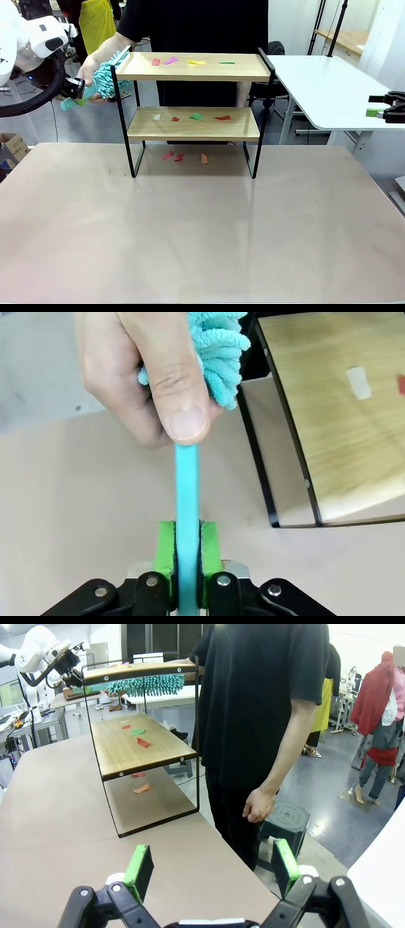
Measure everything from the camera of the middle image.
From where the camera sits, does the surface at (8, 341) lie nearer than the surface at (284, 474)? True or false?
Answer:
False.
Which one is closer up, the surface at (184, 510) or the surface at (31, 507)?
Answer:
That would be the surface at (184, 510).
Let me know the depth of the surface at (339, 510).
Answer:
I'd estimate 25.9cm.
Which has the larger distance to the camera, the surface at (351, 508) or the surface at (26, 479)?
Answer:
The more distant is the surface at (26, 479).
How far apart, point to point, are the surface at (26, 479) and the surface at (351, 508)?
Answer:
Around 40.6cm.
